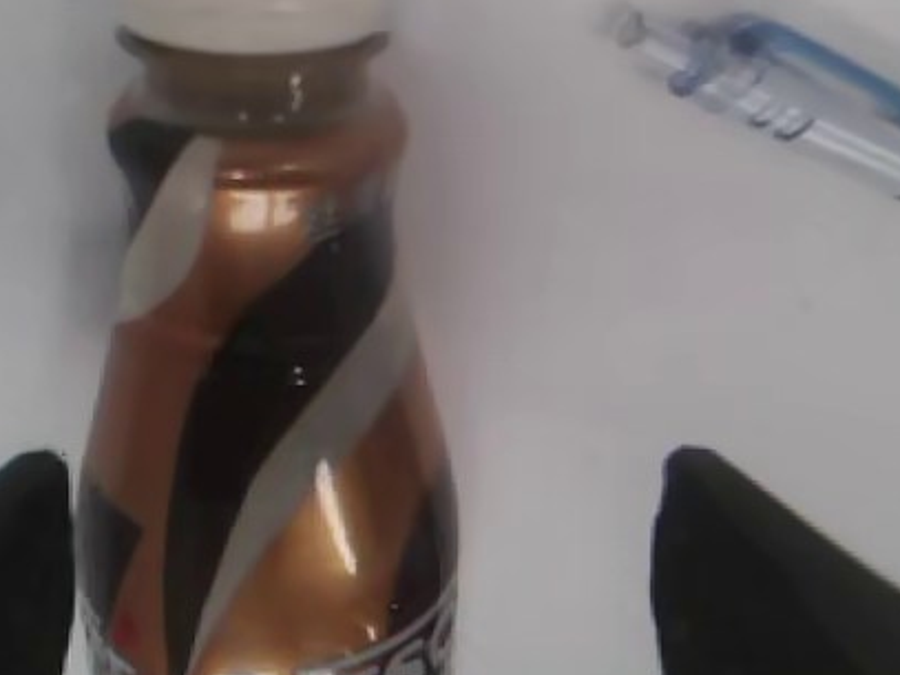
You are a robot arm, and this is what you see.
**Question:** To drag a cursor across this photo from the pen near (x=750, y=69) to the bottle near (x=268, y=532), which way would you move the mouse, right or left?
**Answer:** Left.

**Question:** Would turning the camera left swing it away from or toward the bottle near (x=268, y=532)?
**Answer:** Toward.

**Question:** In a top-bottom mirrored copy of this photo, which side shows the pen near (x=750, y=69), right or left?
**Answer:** Right.

